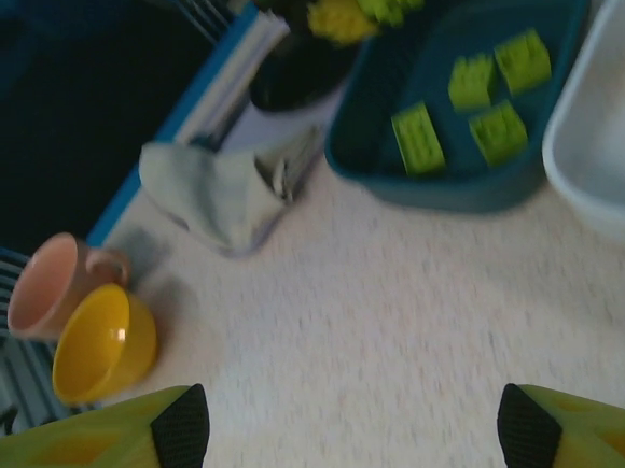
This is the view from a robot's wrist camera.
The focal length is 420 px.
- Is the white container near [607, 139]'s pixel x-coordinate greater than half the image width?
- Yes
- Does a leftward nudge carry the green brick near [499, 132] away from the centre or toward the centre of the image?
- Toward the centre
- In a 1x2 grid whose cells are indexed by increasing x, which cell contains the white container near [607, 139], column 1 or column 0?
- Column 1
